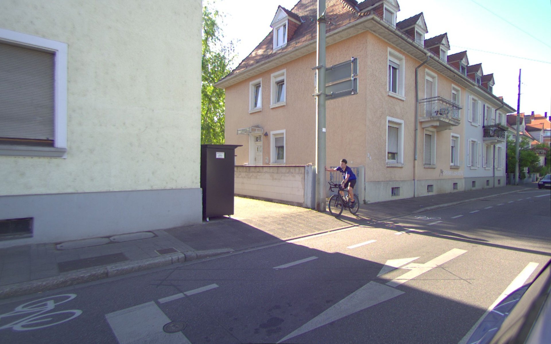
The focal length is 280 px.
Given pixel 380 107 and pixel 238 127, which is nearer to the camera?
pixel 380 107

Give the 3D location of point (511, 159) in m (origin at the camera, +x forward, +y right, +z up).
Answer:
(30.94, 26.00, 0.94)

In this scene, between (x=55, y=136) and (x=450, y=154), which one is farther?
(x=450, y=154)

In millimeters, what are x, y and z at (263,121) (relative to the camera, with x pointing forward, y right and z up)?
(17540, -544, 2804)

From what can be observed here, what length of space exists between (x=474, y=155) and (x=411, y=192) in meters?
11.6

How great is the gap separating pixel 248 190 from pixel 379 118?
21.7ft

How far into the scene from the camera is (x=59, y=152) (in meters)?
5.30

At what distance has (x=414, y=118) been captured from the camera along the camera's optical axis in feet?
49.0

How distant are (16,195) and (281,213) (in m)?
6.09

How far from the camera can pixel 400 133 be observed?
14338 mm

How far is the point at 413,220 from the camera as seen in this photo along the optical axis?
339 inches

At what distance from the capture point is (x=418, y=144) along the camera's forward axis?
15.0 meters

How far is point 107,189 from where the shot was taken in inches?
232

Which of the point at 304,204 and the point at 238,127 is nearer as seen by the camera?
the point at 304,204

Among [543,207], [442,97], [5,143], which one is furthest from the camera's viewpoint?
[442,97]

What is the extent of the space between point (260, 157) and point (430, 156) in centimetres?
1025

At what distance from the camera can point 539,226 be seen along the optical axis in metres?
7.71

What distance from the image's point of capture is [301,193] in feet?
33.7

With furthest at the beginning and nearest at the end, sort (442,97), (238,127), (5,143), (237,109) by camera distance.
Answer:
(237,109) > (238,127) > (442,97) > (5,143)

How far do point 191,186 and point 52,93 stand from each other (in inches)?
129

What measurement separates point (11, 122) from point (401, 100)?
47.1 feet

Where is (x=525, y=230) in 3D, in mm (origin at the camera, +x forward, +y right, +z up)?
(7218, 6426, -1511)

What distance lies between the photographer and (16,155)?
4989mm
